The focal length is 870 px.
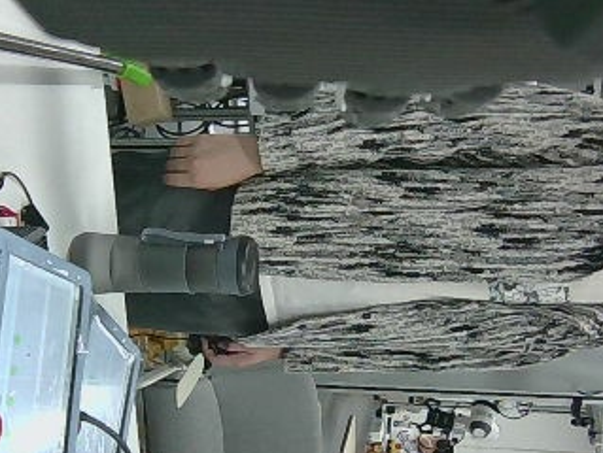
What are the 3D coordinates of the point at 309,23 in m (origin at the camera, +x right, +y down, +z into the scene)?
(0.001, -0.022, 0.097)

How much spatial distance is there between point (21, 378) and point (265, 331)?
23.74 inches

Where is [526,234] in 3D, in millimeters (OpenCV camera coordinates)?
(310, 13, 1214)

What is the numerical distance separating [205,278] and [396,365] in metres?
0.46

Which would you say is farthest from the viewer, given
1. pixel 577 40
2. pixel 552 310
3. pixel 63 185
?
pixel 552 310

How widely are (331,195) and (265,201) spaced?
9.9 centimetres

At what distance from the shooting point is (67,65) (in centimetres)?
105.5

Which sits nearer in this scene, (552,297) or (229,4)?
(229,4)

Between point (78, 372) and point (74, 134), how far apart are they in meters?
0.33

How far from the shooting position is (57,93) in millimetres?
1055

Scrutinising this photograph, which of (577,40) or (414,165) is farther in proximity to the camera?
(414,165)

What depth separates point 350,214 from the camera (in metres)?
1.25

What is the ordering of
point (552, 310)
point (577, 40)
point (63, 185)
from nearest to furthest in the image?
point (577, 40) < point (63, 185) < point (552, 310)

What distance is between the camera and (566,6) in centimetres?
8.7

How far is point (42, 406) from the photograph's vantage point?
81.1cm

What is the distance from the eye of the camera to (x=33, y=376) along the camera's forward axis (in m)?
0.79

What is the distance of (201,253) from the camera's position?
100.8 centimetres

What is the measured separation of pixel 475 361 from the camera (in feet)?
4.37

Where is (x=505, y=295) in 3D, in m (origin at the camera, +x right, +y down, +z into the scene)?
(0.288, 0.098, 1.235)

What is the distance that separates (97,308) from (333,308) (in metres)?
0.43

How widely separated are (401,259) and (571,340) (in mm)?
282

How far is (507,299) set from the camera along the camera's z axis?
1238mm

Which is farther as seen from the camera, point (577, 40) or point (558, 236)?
point (558, 236)
